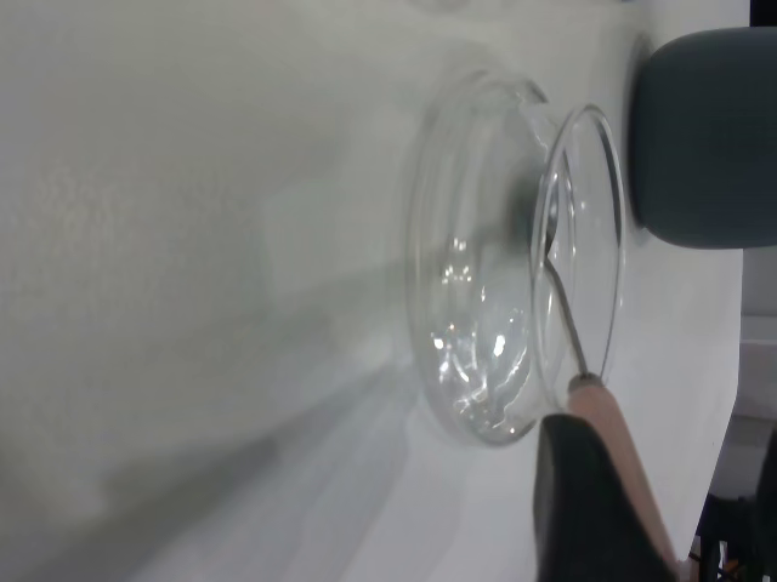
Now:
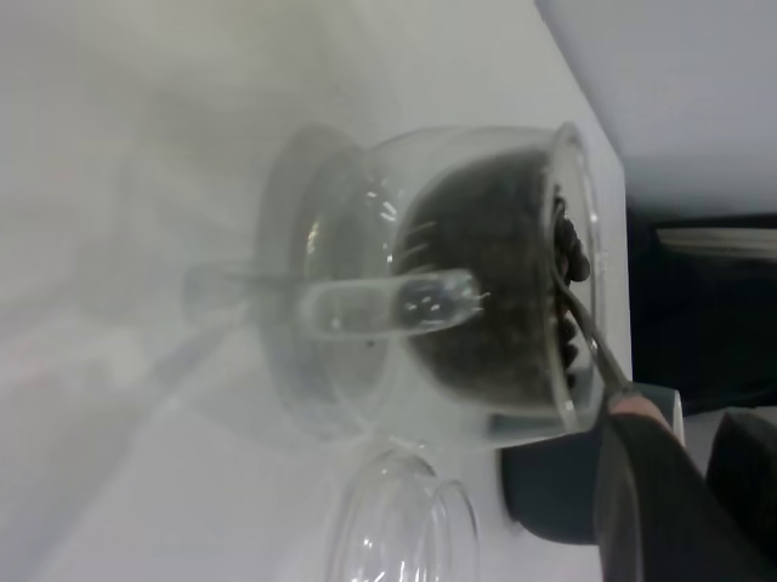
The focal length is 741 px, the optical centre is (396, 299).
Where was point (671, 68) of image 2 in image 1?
out of view
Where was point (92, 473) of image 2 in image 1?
out of view
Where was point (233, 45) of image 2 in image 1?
out of view
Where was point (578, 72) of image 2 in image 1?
out of view
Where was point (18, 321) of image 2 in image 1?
out of view
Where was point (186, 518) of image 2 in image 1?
[145, 59]
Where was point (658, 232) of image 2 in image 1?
out of view
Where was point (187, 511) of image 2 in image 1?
[146, 46]
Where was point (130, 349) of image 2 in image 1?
out of view
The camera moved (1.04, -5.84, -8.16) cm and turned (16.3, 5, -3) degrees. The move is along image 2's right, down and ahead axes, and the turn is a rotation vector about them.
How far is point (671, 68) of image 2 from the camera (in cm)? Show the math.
Same point in image 1: out of view, so can't triangulate
Depth by eye ≈ 69.3 cm
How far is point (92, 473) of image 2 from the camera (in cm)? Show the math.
Same point in image 1: out of view, so can't triangulate
Depth by eye ≈ 15.7 cm
